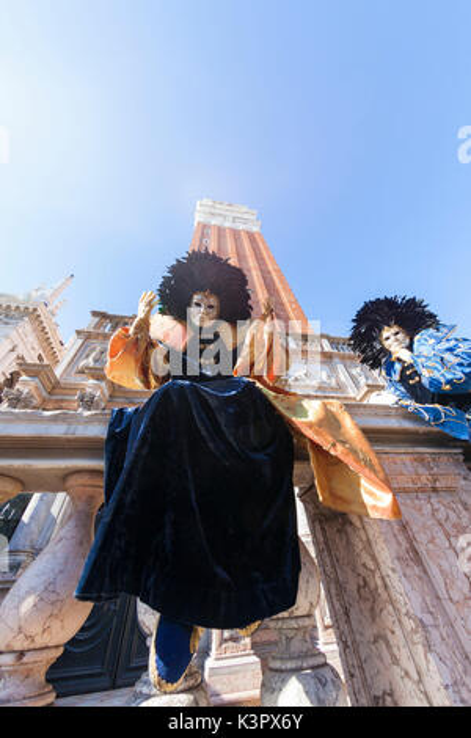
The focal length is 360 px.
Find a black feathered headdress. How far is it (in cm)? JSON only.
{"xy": [203, 281], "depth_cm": 212.3}
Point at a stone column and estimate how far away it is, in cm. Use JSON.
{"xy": [300, 653], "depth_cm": 113.0}
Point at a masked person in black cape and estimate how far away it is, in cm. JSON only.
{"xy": [211, 465], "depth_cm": 110.4}
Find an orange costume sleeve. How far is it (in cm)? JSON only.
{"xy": [321, 432], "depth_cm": 115.0}
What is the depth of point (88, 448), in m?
1.260
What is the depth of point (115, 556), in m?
0.953
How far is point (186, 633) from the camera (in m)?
1.029
